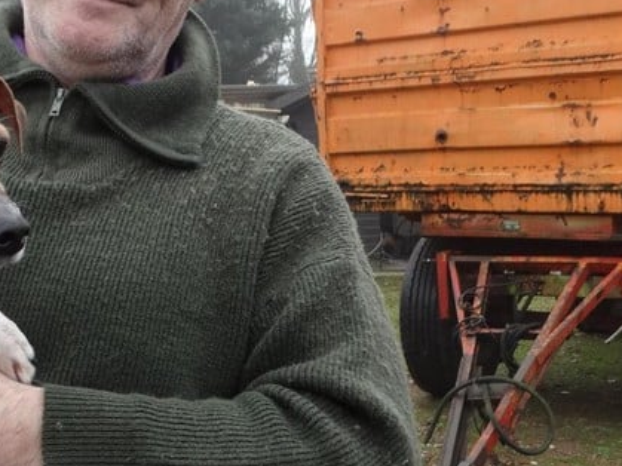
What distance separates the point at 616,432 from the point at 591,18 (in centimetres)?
243

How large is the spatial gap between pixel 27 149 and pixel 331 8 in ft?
14.4

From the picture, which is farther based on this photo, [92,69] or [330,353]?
[92,69]

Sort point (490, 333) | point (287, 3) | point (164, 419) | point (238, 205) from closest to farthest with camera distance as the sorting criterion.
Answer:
point (164, 419)
point (238, 205)
point (490, 333)
point (287, 3)

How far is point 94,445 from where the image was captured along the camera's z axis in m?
1.37

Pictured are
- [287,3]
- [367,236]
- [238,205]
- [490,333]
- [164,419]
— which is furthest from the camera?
[287,3]

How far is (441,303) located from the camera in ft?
18.6

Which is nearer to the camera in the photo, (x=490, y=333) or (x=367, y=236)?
(x=490, y=333)

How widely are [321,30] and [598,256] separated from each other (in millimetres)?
2145

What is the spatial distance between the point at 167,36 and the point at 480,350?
3903 millimetres

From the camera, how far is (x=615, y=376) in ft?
23.9

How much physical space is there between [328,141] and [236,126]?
4229 millimetres

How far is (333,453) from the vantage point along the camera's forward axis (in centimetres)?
143

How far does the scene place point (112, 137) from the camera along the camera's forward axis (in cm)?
177

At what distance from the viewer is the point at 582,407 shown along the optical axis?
21.0 feet

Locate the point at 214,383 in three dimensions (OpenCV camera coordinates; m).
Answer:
(-0.17, 0.26, 1.64)

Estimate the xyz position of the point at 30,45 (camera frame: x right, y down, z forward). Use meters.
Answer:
(-0.58, -0.39, 1.93)

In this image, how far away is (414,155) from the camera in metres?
5.82

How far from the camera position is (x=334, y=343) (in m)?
1.55

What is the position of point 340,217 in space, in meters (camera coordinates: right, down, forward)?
(0.05, -0.03, 1.76)

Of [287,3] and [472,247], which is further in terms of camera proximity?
[287,3]

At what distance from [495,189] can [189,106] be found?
3.88 m

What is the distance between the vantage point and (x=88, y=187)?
66.8 inches
